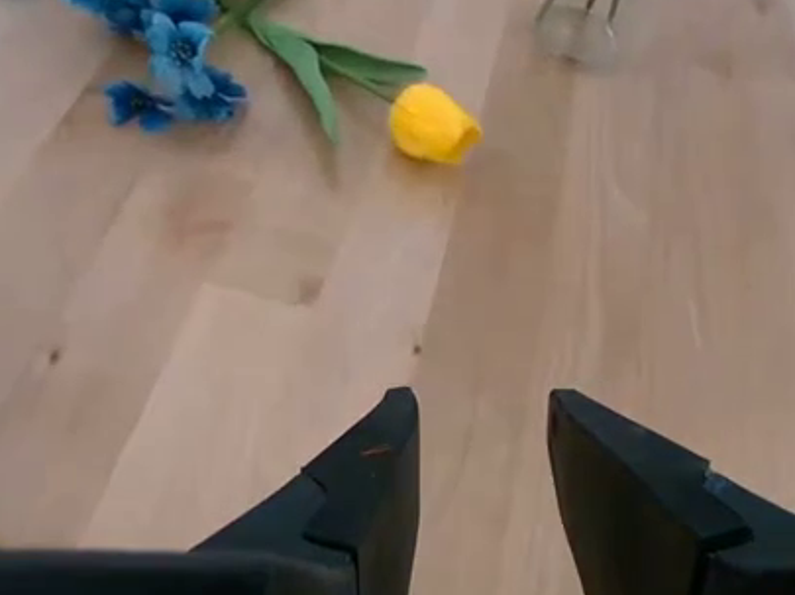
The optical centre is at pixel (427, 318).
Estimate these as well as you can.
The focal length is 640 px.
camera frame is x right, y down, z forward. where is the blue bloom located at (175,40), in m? (-0.109, -0.121, 0.274)
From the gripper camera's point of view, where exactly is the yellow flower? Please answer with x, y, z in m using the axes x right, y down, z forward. (0.004, -0.085, 0.290)
